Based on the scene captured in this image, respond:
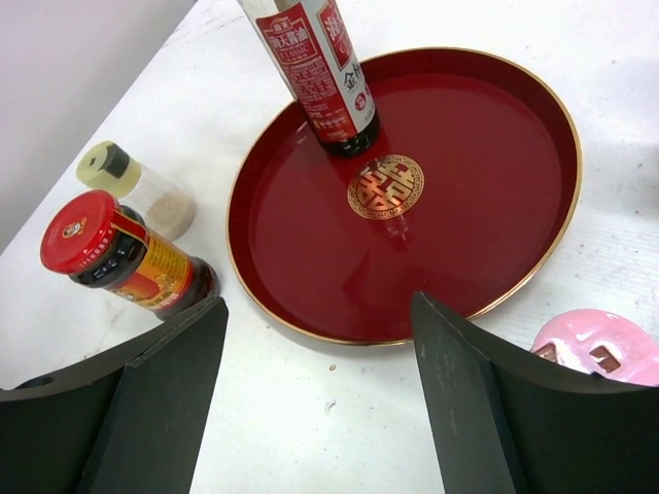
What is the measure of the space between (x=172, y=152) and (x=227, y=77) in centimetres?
13.2

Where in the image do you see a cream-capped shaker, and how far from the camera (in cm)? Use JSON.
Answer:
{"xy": [139, 185], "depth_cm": 38.7}

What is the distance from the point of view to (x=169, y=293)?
12.97 inches

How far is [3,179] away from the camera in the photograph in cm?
59.7

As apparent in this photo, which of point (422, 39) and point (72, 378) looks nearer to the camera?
point (72, 378)

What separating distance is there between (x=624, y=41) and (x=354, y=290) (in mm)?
317

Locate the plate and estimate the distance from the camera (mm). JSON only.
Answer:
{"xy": [484, 185], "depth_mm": 327}

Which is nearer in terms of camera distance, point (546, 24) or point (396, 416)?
point (396, 416)

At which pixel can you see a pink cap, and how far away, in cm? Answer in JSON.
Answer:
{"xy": [602, 345], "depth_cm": 15.8}

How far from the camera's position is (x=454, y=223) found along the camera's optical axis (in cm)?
32.0

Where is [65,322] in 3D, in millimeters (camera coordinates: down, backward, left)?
(80, -443, 294)

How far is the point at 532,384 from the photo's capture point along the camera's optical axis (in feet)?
0.21

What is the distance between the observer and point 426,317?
0.12 metres

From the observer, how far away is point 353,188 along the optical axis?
37.5 cm

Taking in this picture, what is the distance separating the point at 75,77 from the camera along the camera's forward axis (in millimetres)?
647

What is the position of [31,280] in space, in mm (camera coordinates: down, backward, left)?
(38, -503, 377)

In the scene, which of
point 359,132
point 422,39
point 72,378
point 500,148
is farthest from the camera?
point 422,39

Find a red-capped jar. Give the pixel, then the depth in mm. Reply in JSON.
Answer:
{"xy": [113, 252], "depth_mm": 278}

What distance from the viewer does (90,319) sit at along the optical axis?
43.0 cm

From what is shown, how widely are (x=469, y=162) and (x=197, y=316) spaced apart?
11.39 inches

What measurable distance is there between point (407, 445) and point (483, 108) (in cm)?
28.8
